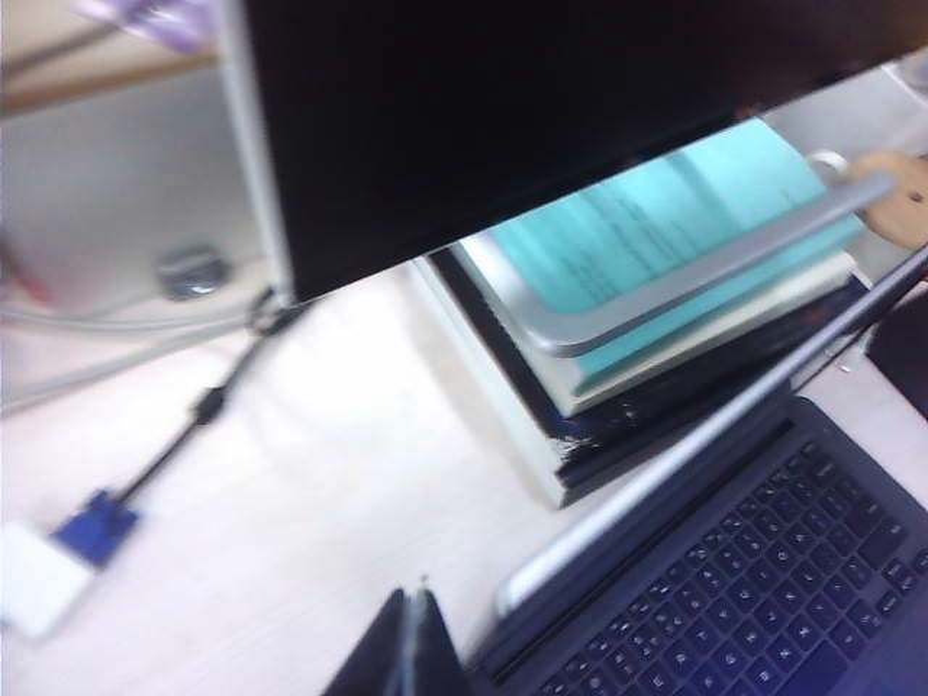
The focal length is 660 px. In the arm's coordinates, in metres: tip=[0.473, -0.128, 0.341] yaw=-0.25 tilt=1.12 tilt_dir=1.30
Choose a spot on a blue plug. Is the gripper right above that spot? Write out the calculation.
Blue plug: pixel (94, 527)
Spot straight below the gripper: below the picture
Offset right in the picture ≈ -0.186 m
Offset up in the picture ≈ 0.101 m
Picture right, in the arm's axes = (cos(yaw), sin(yaw)) = (cos(-0.25), sin(-0.25)) = (0.969, -0.247)
Picture up, in the arm's axes = (-sin(yaw), cos(yaw)) = (0.247, 0.969)
Move = offset right · picture right + offset up · picture up = -0.186 · (0.969, -0.247) + 0.101 · (0.247, 0.969) = (-0.155, 0.144) m
Goal = tip + move = (0.473, -0.128) + (-0.155, 0.144) = (0.318, 0.016) m
Distance to move = √((-0.155)² + 0.144²) = 0.212 m
Lined up (within 0.02 m)? 0.212 ≥ 0.02, so no
